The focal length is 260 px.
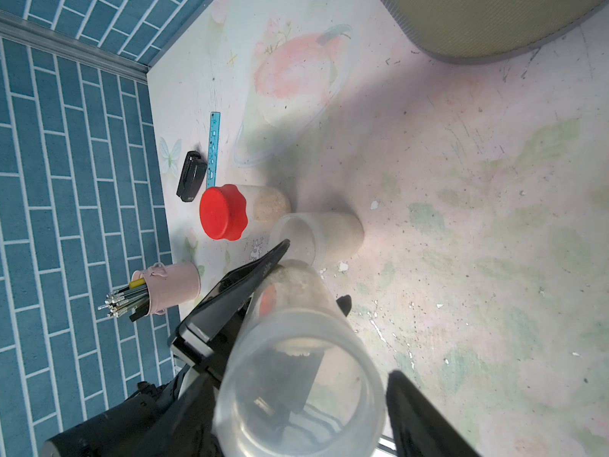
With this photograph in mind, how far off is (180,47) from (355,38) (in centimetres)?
44.3

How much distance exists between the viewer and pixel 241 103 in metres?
0.475

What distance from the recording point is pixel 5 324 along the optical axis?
1.521 ft

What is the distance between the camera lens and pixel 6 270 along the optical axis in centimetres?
47.0

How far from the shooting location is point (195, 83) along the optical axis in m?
0.556

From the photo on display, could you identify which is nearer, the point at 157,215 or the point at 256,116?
the point at 256,116

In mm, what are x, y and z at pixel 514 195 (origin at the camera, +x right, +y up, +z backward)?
(206, 30, -264)

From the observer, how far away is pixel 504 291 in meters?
0.274

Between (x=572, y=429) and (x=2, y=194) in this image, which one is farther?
(x=2, y=194)

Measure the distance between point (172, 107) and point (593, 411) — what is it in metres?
0.817

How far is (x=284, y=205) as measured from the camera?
403mm

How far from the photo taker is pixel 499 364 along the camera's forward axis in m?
0.280

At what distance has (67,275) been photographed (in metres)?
0.541

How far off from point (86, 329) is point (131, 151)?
1.376 ft

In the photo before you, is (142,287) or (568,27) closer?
(568,27)

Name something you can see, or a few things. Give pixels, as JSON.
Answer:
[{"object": "clear round-lidded jar", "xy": [320, 237]}, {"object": "clear cylindrical plastic jar", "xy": [301, 355]}]

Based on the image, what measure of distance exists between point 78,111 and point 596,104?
0.860 m

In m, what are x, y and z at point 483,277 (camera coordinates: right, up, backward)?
(0.191, -0.050, -0.283)
